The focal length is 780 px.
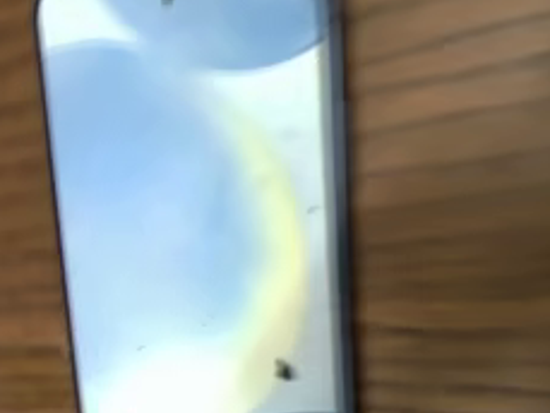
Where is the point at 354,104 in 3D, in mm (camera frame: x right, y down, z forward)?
(18, -23, 177)

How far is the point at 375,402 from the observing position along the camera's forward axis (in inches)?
7.40

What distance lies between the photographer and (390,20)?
17.0 centimetres

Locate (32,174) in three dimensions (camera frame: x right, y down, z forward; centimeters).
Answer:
(-6.1, -0.8, 21.8)

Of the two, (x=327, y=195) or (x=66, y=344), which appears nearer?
(x=327, y=195)

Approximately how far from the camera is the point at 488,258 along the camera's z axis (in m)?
0.17

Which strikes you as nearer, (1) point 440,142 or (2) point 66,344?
(1) point 440,142

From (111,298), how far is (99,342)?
0.042 ft

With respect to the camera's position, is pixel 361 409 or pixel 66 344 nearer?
pixel 361 409

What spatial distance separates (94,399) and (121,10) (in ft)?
0.32

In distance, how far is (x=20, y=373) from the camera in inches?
9.14

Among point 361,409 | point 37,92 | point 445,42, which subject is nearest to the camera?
point 445,42

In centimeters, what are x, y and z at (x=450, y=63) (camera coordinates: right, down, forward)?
(3.8, -3.1, 16.6)

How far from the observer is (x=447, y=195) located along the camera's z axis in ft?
0.56

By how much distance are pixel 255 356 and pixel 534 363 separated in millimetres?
66

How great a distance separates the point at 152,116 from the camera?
190mm

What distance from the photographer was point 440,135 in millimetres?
170

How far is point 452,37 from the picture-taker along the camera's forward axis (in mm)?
165

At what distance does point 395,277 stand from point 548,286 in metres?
0.04

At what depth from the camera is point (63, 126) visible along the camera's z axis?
20.1cm

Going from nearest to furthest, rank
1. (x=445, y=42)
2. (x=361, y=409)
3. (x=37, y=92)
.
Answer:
1. (x=445, y=42)
2. (x=361, y=409)
3. (x=37, y=92)
